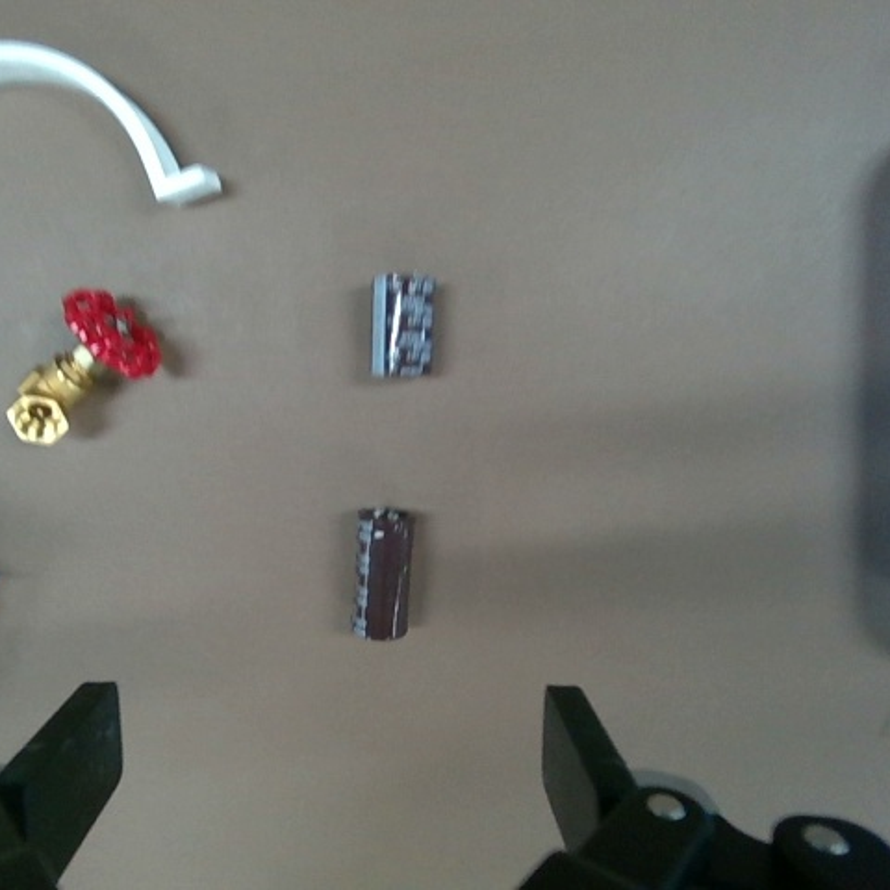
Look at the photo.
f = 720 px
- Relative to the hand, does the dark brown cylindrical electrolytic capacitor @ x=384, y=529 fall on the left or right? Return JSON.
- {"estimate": "right"}
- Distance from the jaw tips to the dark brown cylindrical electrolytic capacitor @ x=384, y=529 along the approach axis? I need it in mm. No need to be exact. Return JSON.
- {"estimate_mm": 185}
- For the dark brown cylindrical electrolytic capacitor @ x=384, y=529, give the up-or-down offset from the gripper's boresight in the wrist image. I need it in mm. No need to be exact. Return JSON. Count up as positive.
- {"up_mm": 9}
